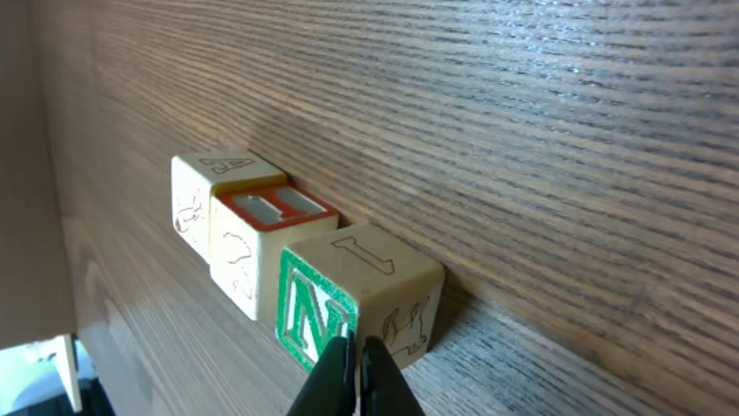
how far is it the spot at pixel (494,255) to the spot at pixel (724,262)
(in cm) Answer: Looks like 4.1 centimeters.
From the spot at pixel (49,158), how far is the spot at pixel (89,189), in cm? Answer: Roughly 18.6 centimeters.
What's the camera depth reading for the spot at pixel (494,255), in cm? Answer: Around 10.1 centimeters.
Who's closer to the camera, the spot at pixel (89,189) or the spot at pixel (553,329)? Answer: The spot at pixel (553,329), it seems.
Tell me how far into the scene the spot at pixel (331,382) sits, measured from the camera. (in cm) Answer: Maybe 7.2 centimeters.
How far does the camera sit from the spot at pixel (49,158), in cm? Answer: Its depth is about 52.0 centimeters.
